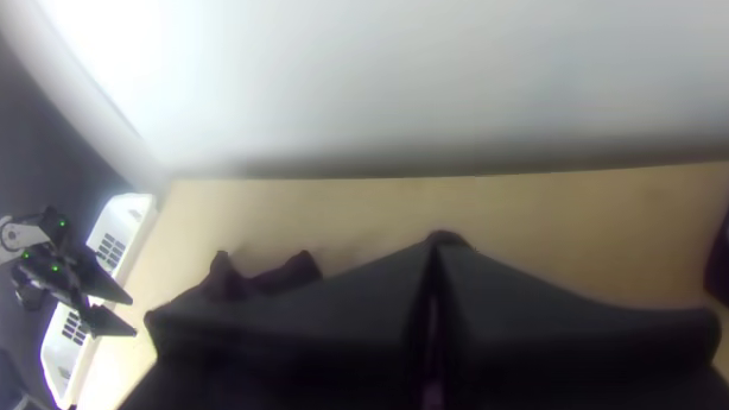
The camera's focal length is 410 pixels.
Does point column 208, row 54 appear deeper in the image than point column 120, row 168? No
As seen in the photo, which lies farther from the camera: point column 614, row 282 or point column 410, row 239? point column 410, row 239
What distance is point column 227, row 291 from the camera at (mm)? No need to be exact. Leave out the unit. 492
I want the one farther from the camera, point column 105, row 69 or point column 438, row 147. point column 105, row 69
